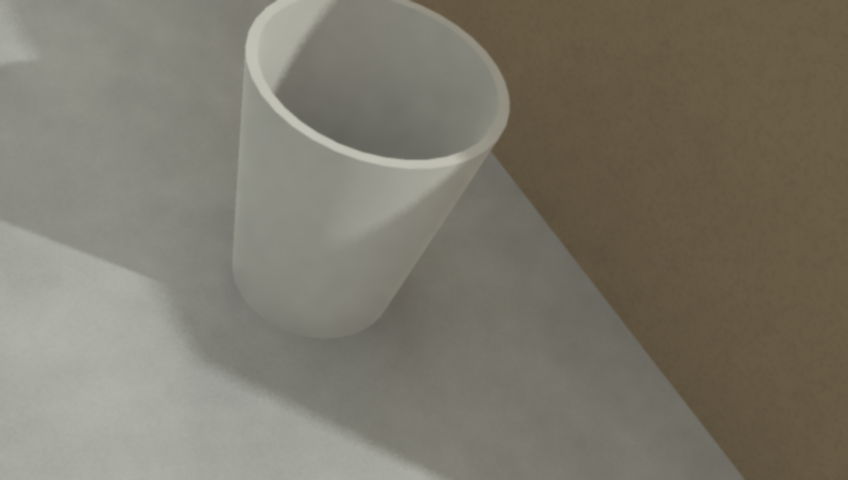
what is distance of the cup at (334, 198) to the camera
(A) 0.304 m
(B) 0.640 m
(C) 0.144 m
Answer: A
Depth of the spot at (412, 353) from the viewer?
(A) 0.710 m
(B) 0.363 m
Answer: B
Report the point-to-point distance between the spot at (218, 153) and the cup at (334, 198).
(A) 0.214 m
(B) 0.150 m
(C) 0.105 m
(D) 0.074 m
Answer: C
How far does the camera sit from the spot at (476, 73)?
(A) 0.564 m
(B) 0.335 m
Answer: B
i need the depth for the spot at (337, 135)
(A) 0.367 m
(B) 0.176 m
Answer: A
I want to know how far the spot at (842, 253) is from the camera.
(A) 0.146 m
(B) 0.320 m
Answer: B
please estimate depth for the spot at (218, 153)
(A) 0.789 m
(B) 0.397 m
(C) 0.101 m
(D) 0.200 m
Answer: B
